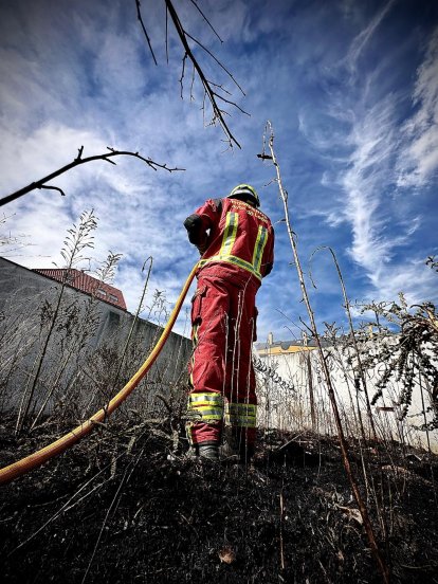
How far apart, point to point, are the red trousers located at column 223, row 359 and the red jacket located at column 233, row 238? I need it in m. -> 0.86
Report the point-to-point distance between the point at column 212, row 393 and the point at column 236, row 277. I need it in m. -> 0.74
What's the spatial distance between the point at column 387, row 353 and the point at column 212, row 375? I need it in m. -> 1.18
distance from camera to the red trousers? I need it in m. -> 1.79
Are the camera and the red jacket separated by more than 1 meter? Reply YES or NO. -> YES
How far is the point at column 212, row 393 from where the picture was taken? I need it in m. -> 1.66
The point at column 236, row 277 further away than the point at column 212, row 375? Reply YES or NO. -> YES
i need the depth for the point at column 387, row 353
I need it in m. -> 2.06
